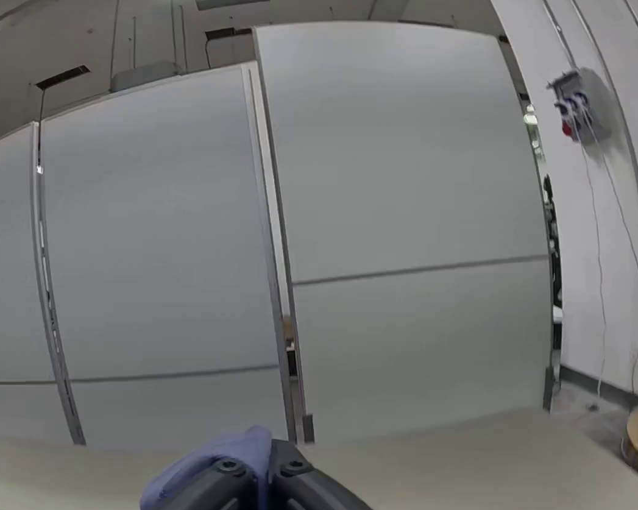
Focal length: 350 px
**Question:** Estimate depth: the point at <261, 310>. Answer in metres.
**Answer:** 1.26

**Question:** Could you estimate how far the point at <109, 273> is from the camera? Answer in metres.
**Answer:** 1.20

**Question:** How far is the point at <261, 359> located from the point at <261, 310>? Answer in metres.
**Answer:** 0.19

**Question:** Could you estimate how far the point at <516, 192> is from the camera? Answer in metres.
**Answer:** 1.39

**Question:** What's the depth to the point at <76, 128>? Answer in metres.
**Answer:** 1.21

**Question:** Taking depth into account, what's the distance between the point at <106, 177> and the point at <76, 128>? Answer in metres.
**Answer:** 0.31

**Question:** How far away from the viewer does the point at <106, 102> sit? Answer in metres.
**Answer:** 1.23

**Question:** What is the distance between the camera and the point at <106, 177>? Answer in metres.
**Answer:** 1.22

